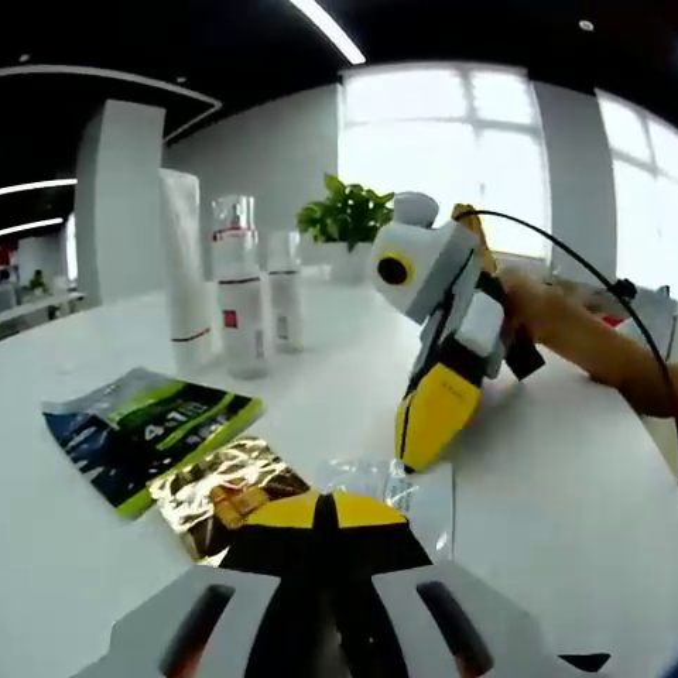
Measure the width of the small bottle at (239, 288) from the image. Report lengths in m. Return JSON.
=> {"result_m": 0.035}
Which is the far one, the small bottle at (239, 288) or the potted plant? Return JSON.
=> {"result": "potted plant"}
